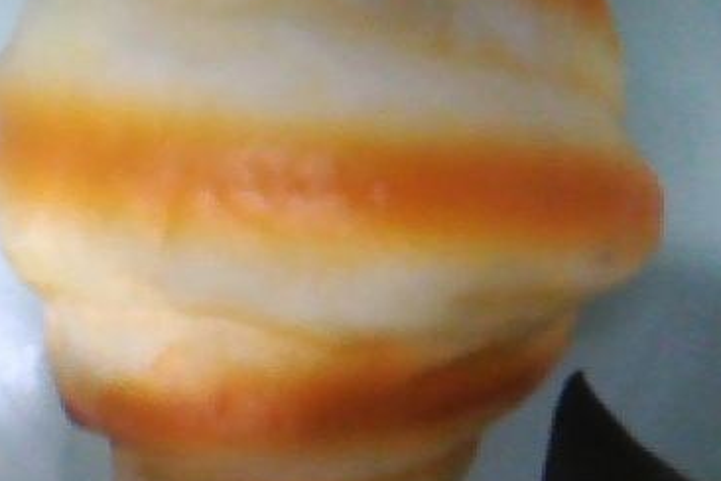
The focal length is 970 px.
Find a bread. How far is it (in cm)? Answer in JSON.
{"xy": [320, 182], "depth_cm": 10.1}
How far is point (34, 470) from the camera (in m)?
0.15
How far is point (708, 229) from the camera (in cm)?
14.7
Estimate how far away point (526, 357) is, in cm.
11.6
